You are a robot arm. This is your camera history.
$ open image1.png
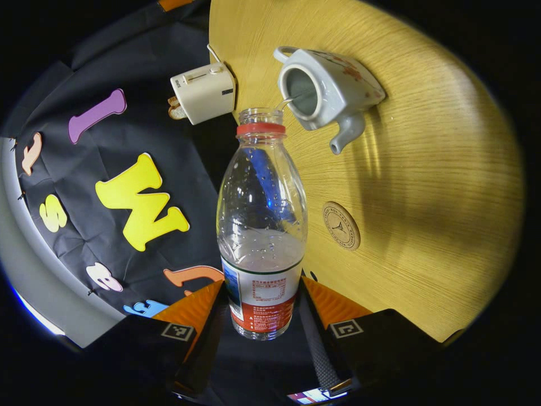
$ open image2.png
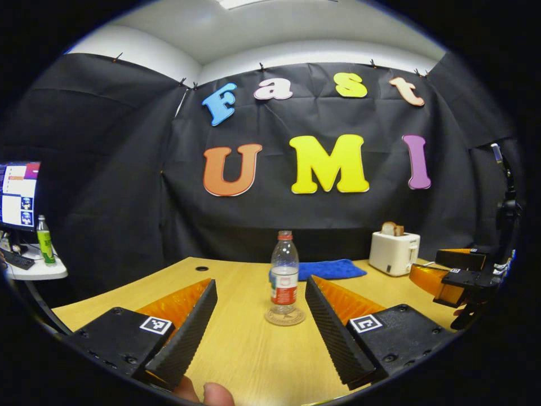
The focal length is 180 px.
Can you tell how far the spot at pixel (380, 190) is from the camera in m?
Looks like 0.646 metres.
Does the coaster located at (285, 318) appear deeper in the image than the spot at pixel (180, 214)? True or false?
false
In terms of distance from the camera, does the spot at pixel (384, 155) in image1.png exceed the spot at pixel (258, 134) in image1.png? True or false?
true
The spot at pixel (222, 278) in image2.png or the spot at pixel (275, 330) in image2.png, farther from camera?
That would be the spot at pixel (222, 278) in image2.png.
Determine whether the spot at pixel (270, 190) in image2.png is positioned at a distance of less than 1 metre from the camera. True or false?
true
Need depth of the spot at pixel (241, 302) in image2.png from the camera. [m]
I'd estimate 0.393 metres.
